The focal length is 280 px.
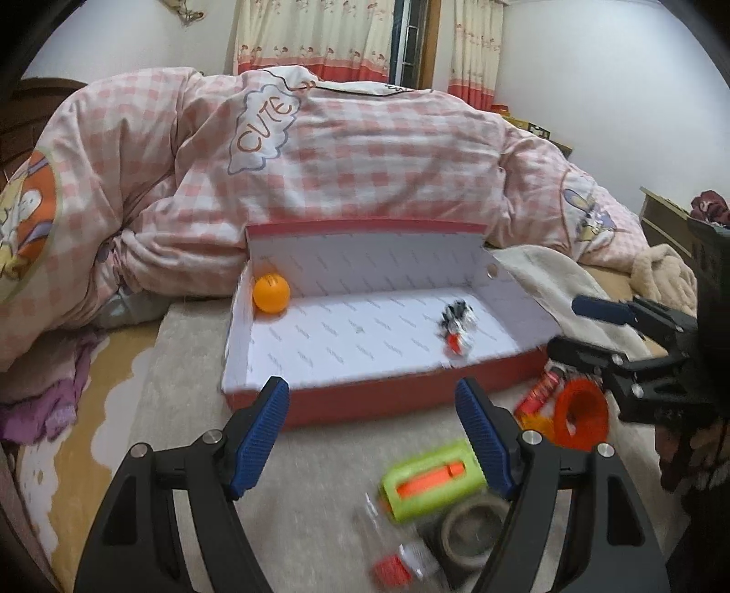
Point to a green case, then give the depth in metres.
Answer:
(431, 479), 0.147 metres

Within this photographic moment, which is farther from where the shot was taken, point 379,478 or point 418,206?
point 418,206

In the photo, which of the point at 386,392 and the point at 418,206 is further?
the point at 418,206

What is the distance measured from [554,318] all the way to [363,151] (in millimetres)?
259

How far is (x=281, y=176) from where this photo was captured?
25.2 centimetres

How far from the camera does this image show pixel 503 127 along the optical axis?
1.218ft

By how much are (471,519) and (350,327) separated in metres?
0.203

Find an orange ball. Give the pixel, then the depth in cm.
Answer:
(270, 292), 26.4 cm

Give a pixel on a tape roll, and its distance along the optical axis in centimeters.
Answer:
(475, 532), 11.7 centimeters

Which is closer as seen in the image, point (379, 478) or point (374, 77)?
point (379, 478)

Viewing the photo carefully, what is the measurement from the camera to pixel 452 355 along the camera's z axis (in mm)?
254

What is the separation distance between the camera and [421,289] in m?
0.341

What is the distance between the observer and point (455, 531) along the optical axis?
0.118m

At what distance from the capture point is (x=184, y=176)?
25.5 cm

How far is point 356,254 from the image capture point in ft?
0.974

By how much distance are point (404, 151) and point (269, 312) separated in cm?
23.0

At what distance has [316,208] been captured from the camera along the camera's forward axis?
267mm

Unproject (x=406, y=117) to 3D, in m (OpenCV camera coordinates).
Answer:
(0.043, -0.231, 0.283)

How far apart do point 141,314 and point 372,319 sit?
0.282m

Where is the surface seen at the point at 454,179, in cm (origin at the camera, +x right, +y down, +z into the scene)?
(10.5, -16.0, 31.6)
